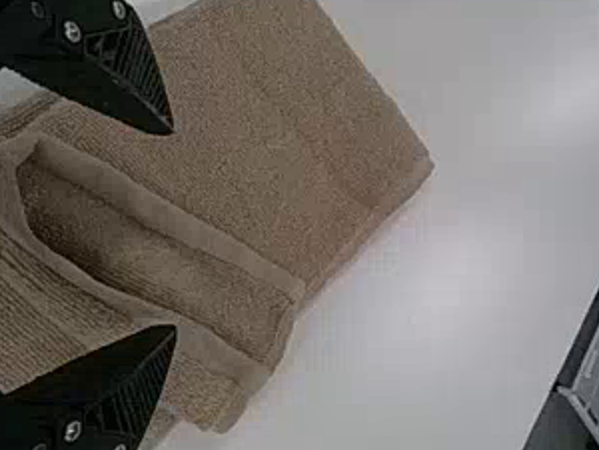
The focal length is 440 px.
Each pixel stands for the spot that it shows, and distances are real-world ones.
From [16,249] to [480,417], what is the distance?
33.5cm

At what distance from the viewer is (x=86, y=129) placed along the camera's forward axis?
215 millimetres

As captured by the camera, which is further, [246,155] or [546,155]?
[546,155]

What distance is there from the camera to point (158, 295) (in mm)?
215

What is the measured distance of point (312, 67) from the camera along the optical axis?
27.0cm

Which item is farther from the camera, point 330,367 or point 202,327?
point 330,367

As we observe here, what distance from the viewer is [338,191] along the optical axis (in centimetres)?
27.4

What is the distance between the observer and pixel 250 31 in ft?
0.84

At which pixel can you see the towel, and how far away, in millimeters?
(158, 225), 223 millimeters

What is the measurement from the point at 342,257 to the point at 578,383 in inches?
70.25

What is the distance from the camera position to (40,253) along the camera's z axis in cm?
19.7

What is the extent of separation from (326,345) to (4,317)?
0.562 ft

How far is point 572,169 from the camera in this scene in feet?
1.40

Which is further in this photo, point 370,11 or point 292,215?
point 370,11

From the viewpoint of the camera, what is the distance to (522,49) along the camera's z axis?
15.98 inches

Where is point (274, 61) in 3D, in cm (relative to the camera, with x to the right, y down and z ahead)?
(-1.4, -9.8, 26.2)

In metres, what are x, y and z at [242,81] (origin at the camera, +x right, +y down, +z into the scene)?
(-0.032, -0.082, 0.253)

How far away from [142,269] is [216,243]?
39 mm
